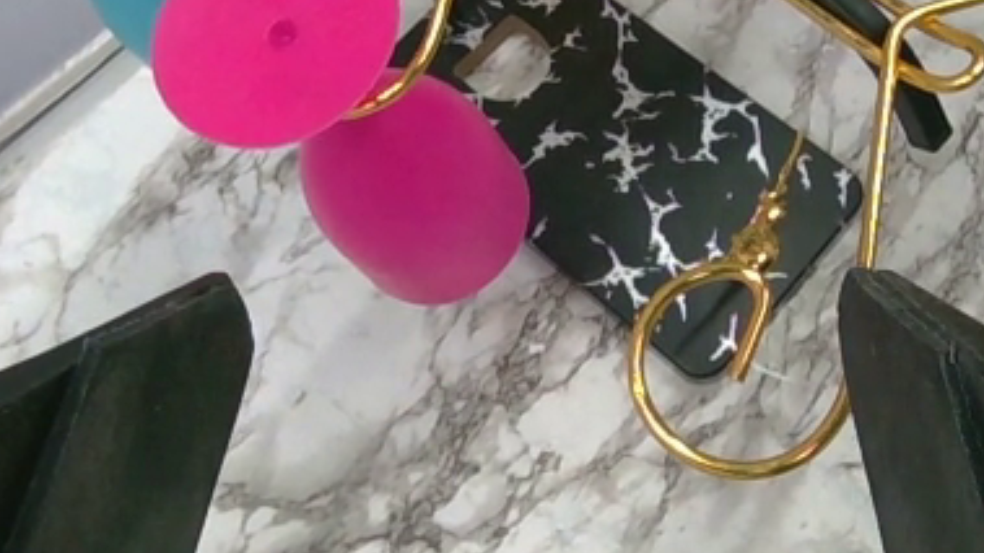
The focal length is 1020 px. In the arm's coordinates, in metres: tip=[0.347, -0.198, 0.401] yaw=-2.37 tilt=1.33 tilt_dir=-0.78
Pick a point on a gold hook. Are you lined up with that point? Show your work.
Gold hook: at (954, 3)
Spot straight below the gripper: (642, 548)
Offset right in the image ~ 0.100 m
Offset up in the image ~ 0.112 m
Image right, in the arm's axes = (cos(yaw), sin(yaw)) = (cos(-2.37), sin(-2.37)) = (-0.717, -0.697)
Image up, in the arm's axes = (-sin(yaw), cos(yaw)) = (0.697, -0.717)
Move = offset right * image right + offset up * image up = 0.100 * (-0.717, -0.697) + 0.112 * (0.697, -0.717) = (0.006, -0.150) m
New position = tip + move = (0.347, -0.198) + (0.006, -0.150) = (0.353, -0.348) m
Distance to move = sqrt(0.006**2 + (-0.150)**2) = 0.150 m
Lined up (within 0.02 m)? 0.150 >= 0.02, so no
